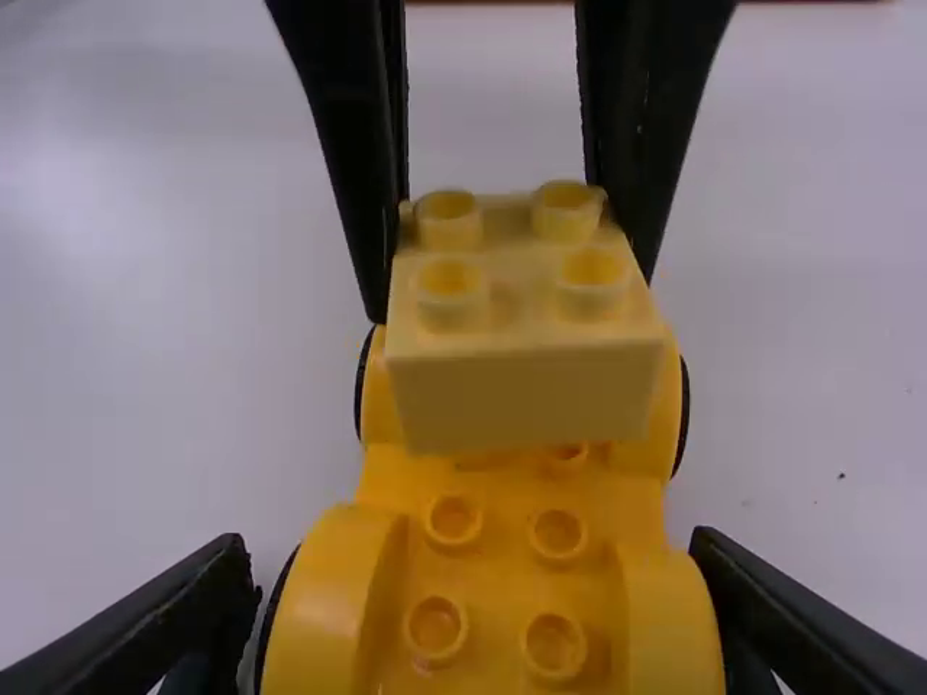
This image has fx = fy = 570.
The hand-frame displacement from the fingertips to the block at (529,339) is 0.01 meters right, 0.04 meters up and 0.01 meters back.
